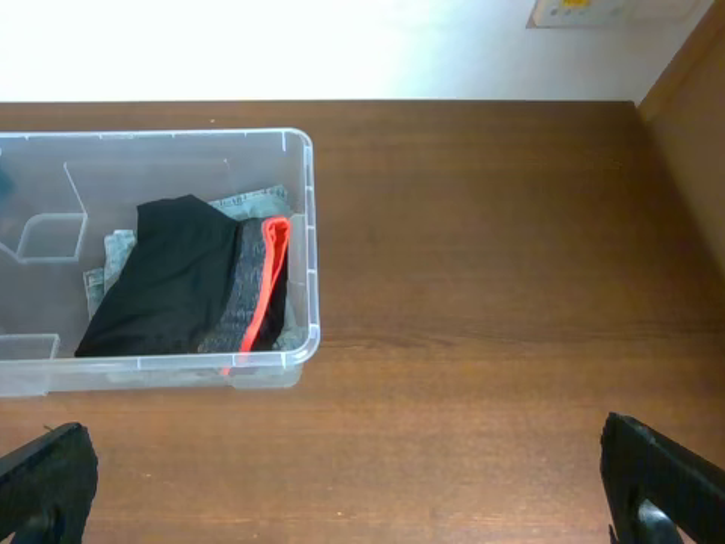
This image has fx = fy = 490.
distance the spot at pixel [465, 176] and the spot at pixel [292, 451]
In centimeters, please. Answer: Somewhere around 44.9 cm.
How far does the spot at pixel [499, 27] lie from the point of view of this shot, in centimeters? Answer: Depth: 69.8 cm.
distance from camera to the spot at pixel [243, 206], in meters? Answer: Roughly 0.601 m.
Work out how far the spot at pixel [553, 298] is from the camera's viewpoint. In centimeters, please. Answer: About 63.1 cm.
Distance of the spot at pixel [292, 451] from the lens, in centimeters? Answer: It's roughly 50.6 cm from the lens.
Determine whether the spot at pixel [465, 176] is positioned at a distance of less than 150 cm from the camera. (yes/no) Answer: yes
